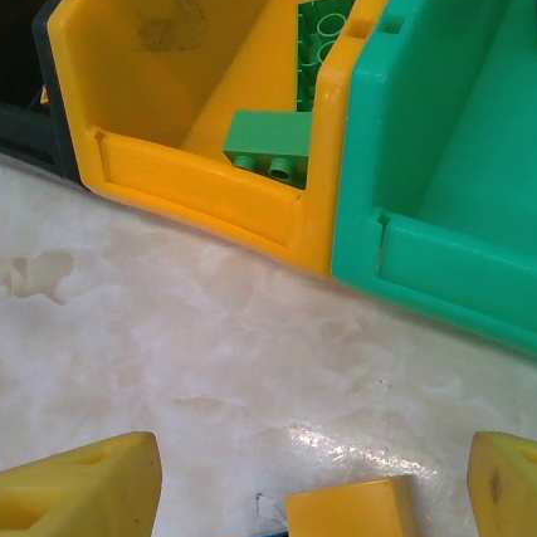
left or right of the gripper, the yellow bin near (149,165)?
Left
Give me the side offset to the yellow brick near (350,523), measured from the fingertips. (Unit: centimetres)
1.0 centimeters right
How far is the yellow brick near (350,523) in front of your fingers, counting only the gripper's forward direction, in centimetres?
2.2 centimeters
